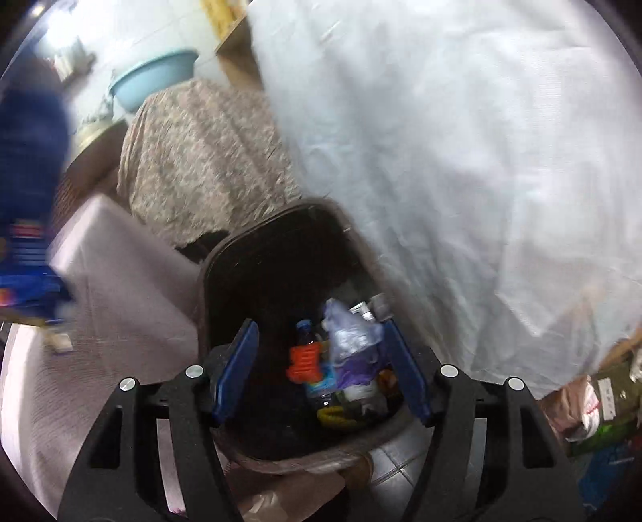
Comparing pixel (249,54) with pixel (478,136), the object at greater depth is pixel (249,54).
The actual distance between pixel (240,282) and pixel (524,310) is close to 36 cm.
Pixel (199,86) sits 53 cm from the camera.
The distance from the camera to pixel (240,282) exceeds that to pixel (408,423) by 22 cm.
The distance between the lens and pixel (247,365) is 10 cm.
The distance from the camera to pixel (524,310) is 15 cm.
